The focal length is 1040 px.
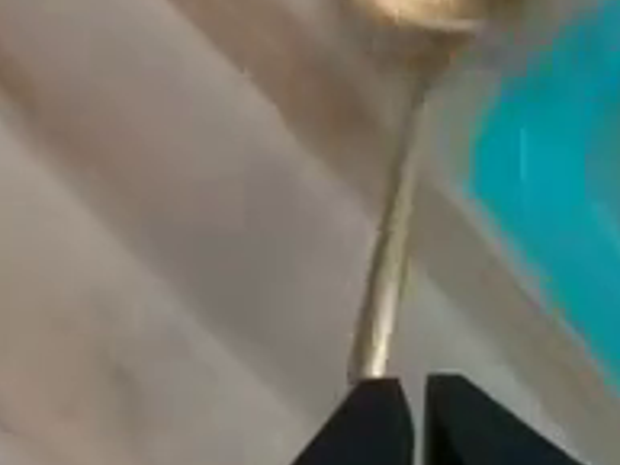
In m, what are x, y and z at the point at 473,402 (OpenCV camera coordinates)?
(0.015, 0.016, 0.097)

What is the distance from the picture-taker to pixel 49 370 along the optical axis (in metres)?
0.224

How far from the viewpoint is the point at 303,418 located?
0.789ft

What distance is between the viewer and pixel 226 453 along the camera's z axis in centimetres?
23.6

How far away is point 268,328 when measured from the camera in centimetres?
23.6

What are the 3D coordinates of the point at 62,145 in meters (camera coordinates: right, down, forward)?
(-0.052, -0.018, 0.221)

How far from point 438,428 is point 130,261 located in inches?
5.76

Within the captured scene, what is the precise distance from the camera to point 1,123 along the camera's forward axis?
0.713ft

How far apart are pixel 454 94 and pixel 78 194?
89 millimetres

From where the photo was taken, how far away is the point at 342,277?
24.0cm

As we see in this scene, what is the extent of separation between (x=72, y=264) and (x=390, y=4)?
0.301 feet

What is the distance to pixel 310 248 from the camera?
0.779 feet

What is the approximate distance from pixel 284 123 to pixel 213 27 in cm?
2.6

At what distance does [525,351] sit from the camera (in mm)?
254

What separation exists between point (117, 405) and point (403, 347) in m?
0.067

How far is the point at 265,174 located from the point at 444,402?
14.1 cm

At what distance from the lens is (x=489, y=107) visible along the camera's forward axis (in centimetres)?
24.6

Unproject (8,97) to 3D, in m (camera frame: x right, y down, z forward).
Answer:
(-0.063, -0.028, 0.217)
